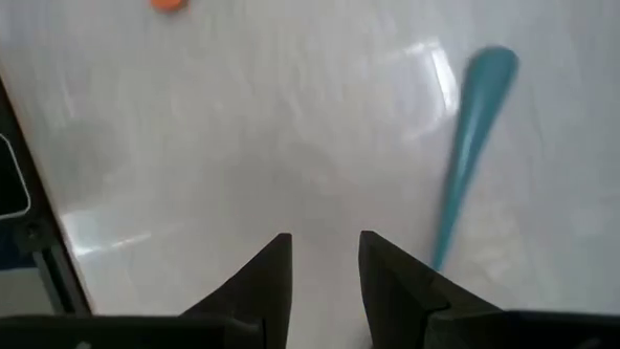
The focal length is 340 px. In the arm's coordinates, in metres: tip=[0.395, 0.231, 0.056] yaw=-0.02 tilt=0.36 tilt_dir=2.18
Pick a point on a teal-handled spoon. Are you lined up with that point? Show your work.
Teal-handled spoon: pixel (468, 137)
Going straight down, the gripper lands at: (338, 223)
Offset right in the image ≈ 0.055 m
Offset up in the image ≈ 0.040 m
Image right, in the arm's axes = (cos(yaw), sin(yaw)) = (cos(-0.02), sin(-0.02)) = (1.000, -0.020)
Image up, in the arm's axes = (-sin(yaw), cos(yaw)) = (0.020, 1.000)
Move = offset right × image right + offset up × image up = 0.055 × (1.000, -0.020) + 0.040 × (0.020, 1.000) = (0.056, 0.039) m
Target = tip + move = (0.395, 0.231) + (0.056, 0.039) = (0.451, 0.270) m
Distance to move = √(0.056² + 0.039²) = 0.068 m
Lined up (within 0.02 m)? 0.068 ≥ 0.02, so no
